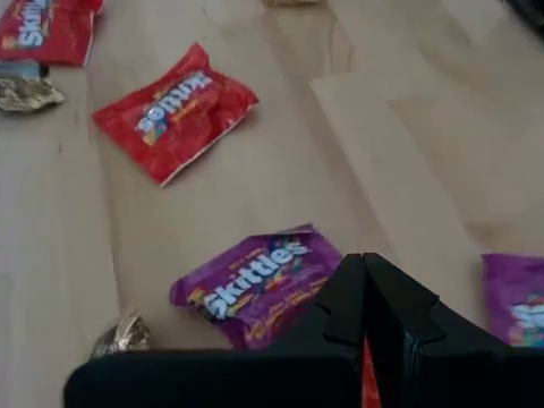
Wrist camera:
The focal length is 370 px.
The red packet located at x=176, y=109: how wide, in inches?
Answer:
3.0
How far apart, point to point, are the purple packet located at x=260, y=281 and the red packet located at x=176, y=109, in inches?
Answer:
4.7
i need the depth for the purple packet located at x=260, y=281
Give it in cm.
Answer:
17.0
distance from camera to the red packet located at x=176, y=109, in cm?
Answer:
21.9
